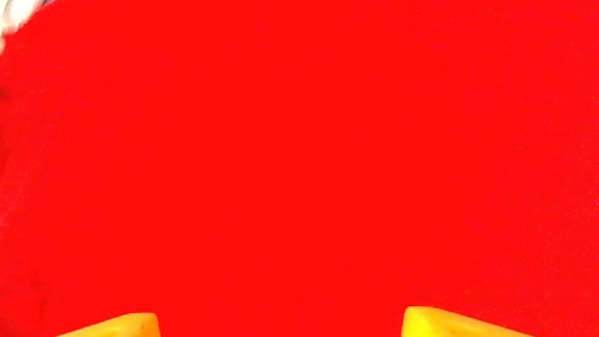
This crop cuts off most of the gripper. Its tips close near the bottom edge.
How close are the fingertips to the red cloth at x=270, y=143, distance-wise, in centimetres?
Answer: Around 22.9 cm to the red cloth at x=270, y=143.
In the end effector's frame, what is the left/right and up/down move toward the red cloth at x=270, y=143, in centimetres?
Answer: Go 0.4 cm to the left and 5.5 cm down.
